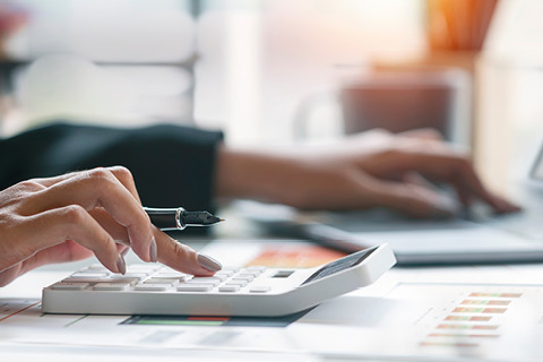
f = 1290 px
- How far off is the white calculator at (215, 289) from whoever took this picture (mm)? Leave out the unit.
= 603
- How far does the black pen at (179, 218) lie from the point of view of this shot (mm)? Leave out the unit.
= 627
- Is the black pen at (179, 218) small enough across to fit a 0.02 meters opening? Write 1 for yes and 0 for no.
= 1
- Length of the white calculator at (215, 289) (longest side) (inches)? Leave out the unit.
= 6.5
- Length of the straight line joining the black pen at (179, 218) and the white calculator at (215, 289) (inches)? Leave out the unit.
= 1.7
